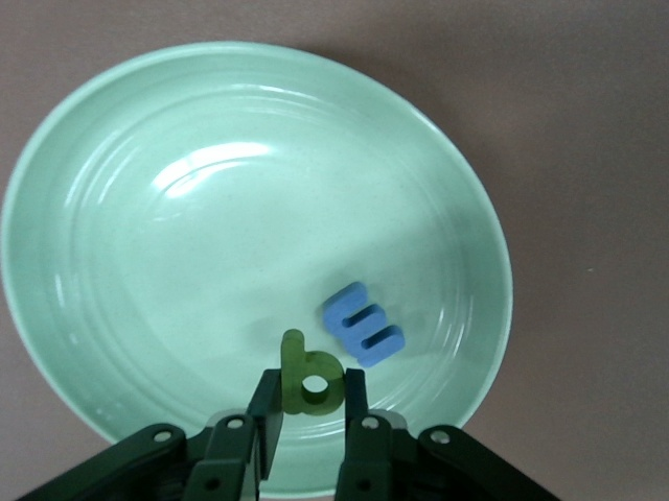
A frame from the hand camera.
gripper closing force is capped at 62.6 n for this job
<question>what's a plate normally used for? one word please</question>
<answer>eating</answer>
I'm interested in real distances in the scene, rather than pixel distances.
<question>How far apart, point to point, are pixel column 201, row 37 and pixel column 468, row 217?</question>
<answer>~11.7 centimeters</answer>
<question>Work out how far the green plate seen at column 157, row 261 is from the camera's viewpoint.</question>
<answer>~17.7 centimeters</answer>
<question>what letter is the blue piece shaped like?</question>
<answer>a lowercase m</answer>
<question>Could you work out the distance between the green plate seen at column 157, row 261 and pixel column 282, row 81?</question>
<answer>~9.6 centimeters</answer>
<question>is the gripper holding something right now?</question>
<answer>yes, it has a green letter between its fingers.</answer>
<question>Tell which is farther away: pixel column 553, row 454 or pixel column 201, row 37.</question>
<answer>pixel column 553, row 454</answer>
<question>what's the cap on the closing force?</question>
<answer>62.6 n</answer>
